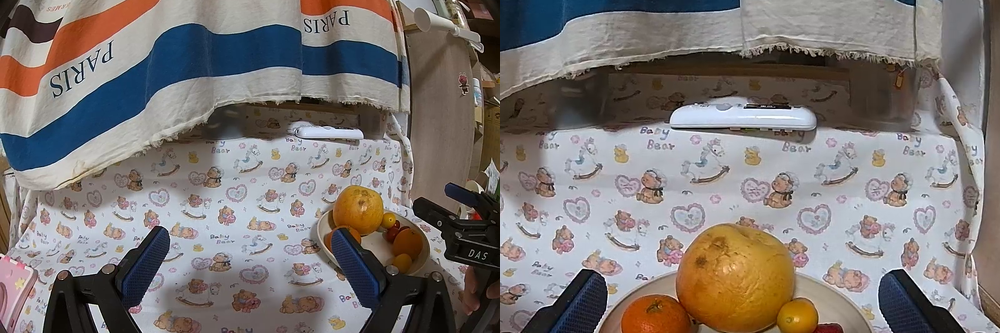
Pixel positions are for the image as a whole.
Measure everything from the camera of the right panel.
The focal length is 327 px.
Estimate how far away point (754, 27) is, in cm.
24.9
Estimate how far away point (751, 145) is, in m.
0.314
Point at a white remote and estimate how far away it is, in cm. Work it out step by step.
Location: (744, 117)
Endpoints: (671, 115), (815, 117)
Span in pixels = √((815 − 671)² + (117 − 115)²) = 144 px
Actual span ≈ 13.9 cm
Distance from the camera = focal length × actual span / span in pixels = 327 × 13.9 / 144 = 31.6 cm
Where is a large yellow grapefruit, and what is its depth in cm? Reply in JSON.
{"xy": [737, 278], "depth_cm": 20.7}
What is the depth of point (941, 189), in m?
0.323
